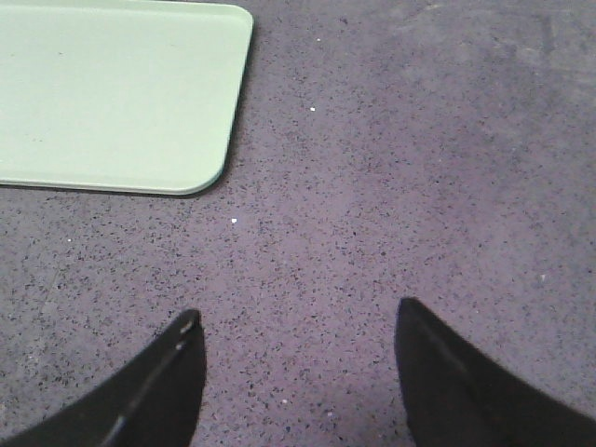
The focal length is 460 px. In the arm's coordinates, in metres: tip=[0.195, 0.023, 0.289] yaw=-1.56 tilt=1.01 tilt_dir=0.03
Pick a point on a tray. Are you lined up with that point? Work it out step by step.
Tray: at (118, 88)
Going straight down, the gripper lands: below the image
Error right in the image ~ -0.178 m
Error up in the image ~ 0.319 m
Image right, in the arm's axes = (cos(yaw), sin(yaw)) = (cos(-1.56), sin(-1.56)) = (0.011, -1.000)
Image up, in the arm's axes = (-sin(yaw), cos(yaw)) = (1.000, 0.011)
Move = error right * image right + error up * image up = -0.178 * (0.011, -1.000) + 0.319 * (1.000, 0.011) = (0.317, 0.182) m
Target = tip + move = (0.195, 0.023) + (0.317, 0.182) = (0.512, 0.205) m
Distance to move = sqrt(0.317**2 + 0.182**2) = 0.366 m
Lined up (within 0.02 m)? 0.366 >= 0.02, so no
